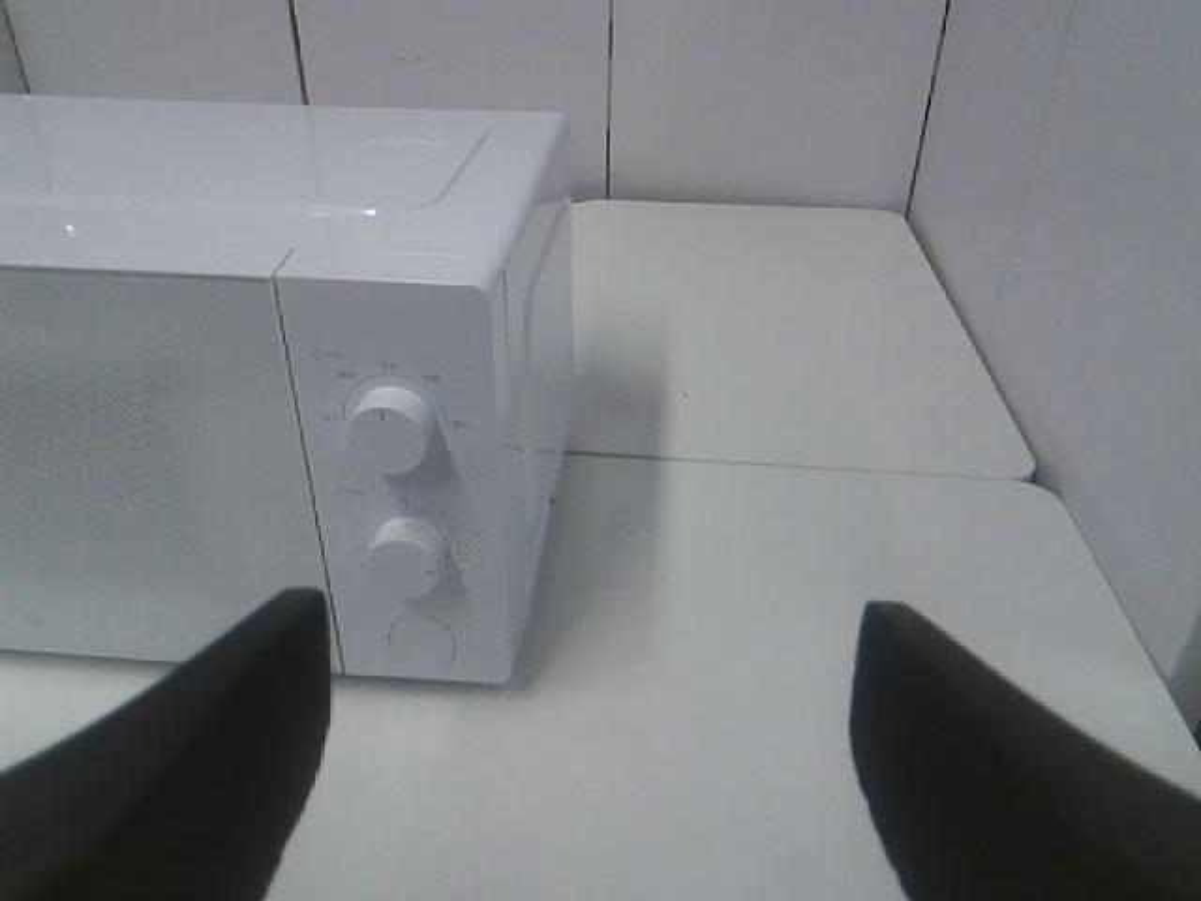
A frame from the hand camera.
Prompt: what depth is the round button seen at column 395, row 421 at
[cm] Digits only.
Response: 41.1

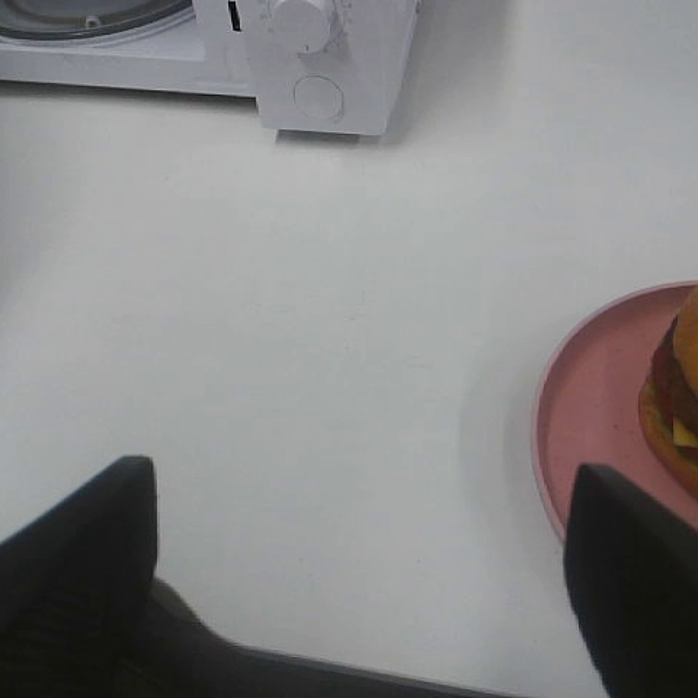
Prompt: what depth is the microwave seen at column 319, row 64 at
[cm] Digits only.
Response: 48.2

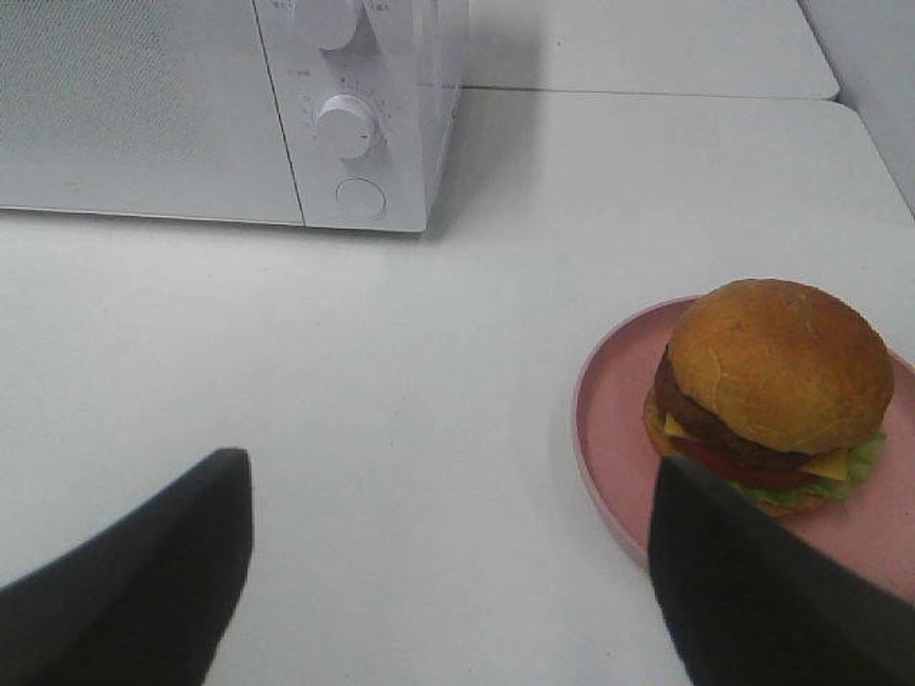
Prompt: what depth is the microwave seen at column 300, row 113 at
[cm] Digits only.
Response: 46.7

